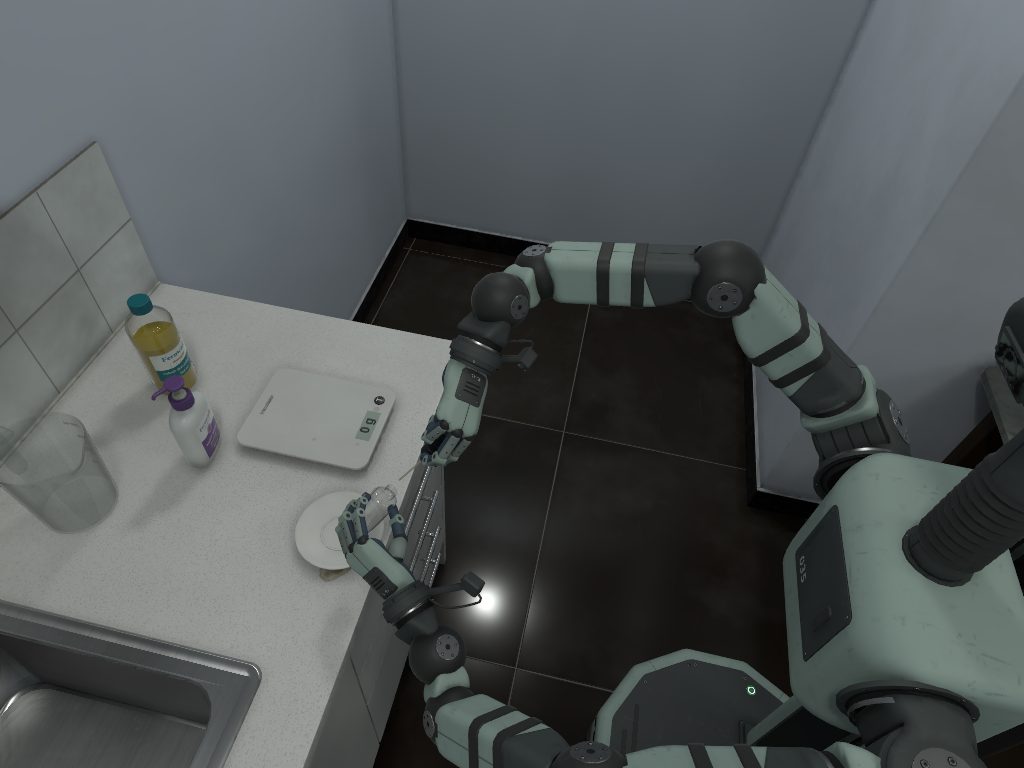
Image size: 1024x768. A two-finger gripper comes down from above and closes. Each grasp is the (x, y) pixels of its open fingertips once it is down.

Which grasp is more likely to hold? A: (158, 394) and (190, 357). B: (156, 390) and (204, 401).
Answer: B

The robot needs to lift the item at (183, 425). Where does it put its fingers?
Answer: [[166, 418], [197, 378]]

